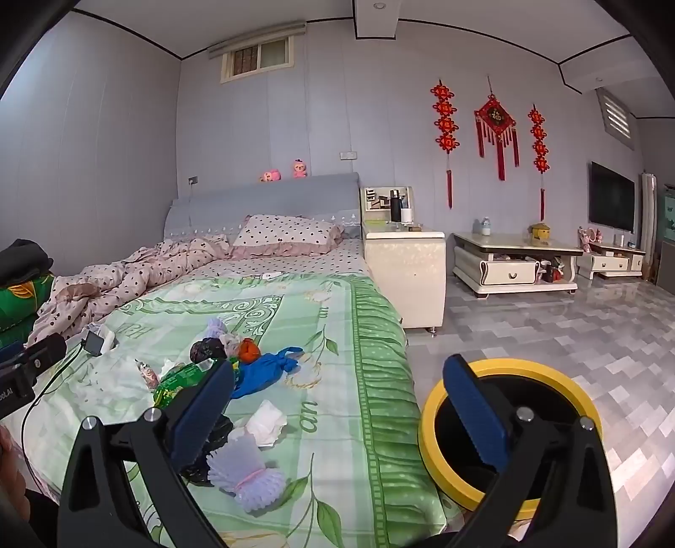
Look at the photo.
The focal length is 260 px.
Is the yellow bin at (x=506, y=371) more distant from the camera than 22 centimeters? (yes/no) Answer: Yes.
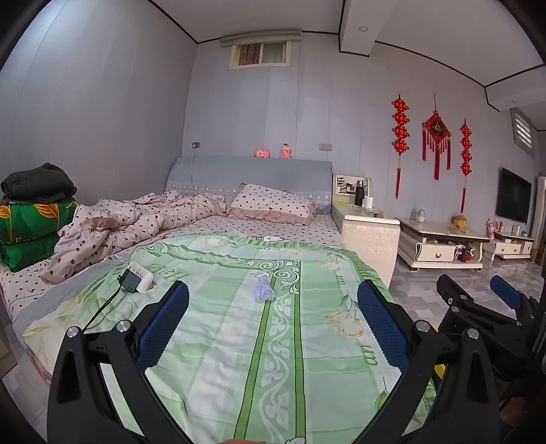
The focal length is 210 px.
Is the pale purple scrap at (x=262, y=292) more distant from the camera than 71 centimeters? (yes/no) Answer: No.
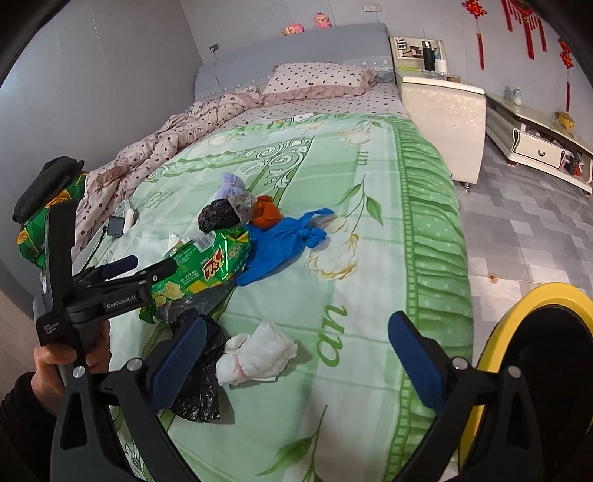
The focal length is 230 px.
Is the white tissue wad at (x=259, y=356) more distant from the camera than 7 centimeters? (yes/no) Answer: Yes.
